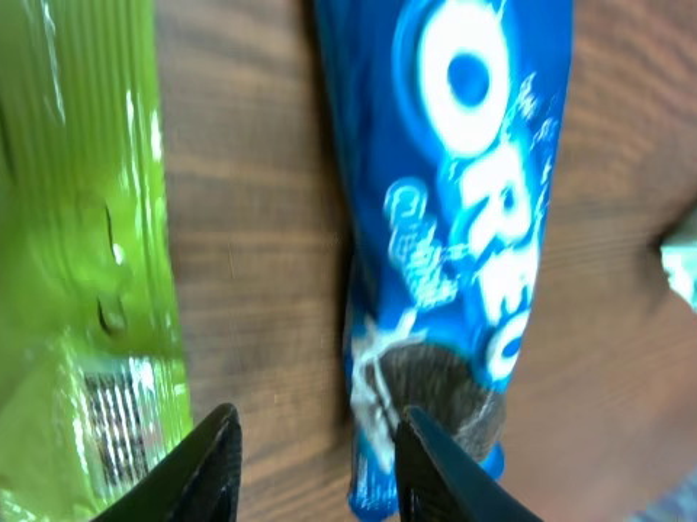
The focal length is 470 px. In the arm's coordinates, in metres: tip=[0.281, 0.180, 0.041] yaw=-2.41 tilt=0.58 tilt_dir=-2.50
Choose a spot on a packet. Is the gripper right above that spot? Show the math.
Packet: at (447, 67)
Where the gripper would land: (222, 316)
Offset right in the image ≈ 0.048 m
Offset up in the image ≈ 0.064 m
Image right, in the arm's axes = (cos(yaw), sin(yaw)) = (cos(-2.41), sin(-2.41)) = (-0.744, -0.668)
Image up, in the arm's axes = (-sin(yaw), cos(yaw)) = (0.668, -0.744)
Move = offset right * image right + offset up * image up = 0.048 * (-0.744, -0.668) + 0.064 * (0.668, -0.744) = (0.007, -0.080) m
New position = tip + move = (0.281, 0.180) + (0.007, -0.080) = (0.288, 0.100) m
Distance to move = sqrt(0.007^2 + (-0.080)^2) = 0.080 m
Lined up (within 0.02 m)? 0.080 >= 0.02, so no
